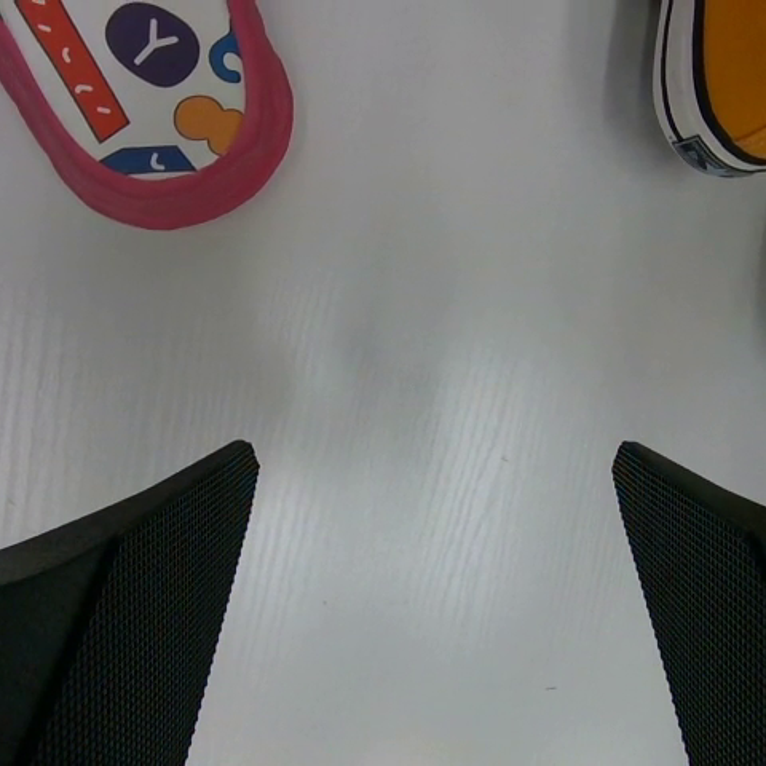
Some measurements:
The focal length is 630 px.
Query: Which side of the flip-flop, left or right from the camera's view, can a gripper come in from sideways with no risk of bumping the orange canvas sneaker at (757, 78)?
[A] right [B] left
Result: B
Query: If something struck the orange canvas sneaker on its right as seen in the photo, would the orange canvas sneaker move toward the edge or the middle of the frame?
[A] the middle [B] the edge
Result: A
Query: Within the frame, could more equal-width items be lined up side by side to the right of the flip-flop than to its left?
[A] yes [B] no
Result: A
